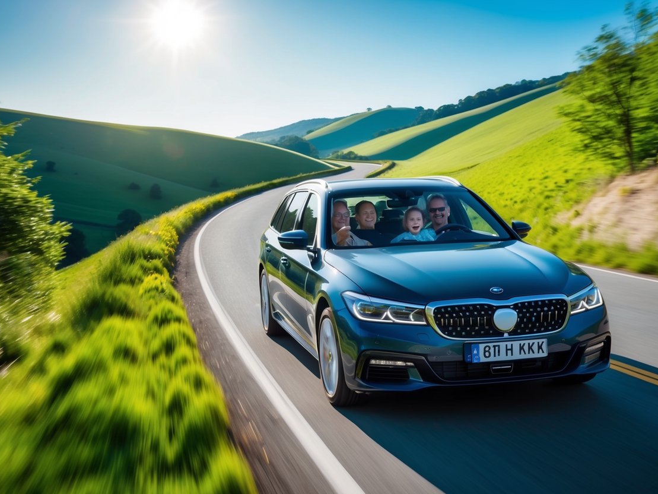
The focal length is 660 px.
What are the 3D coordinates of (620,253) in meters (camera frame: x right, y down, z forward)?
(5.26, 0.12, 11.92)

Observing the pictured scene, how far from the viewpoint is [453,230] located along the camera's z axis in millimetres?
6238

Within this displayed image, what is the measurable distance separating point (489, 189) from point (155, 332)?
85.5 feet

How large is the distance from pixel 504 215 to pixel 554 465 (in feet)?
56.2

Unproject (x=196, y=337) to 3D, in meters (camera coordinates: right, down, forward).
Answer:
(-1.50, 1.02, 7.51)

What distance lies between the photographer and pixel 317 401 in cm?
520

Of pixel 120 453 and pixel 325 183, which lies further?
pixel 325 183

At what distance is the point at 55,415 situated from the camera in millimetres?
3959

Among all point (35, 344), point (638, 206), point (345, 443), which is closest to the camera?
point (345, 443)

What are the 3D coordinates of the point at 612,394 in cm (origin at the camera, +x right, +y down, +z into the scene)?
(212, 110, 495)

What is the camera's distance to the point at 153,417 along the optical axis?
160 inches

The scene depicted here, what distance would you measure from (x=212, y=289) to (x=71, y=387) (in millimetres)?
6670

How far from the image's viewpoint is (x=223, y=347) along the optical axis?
7.16 m

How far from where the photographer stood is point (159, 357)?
18.8 ft

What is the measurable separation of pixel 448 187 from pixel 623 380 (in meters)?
2.47

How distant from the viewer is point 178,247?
18.8 m

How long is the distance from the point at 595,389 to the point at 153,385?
131 inches

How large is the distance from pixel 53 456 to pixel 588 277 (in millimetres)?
3786

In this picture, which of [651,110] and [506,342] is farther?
[651,110]

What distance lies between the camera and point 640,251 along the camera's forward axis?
1183 cm

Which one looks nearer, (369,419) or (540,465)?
(540,465)

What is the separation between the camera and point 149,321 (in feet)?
23.9

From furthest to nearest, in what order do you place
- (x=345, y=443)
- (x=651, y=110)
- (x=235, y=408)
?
(x=651, y=110)
(x=235, y=408)
(x=345, y=443)
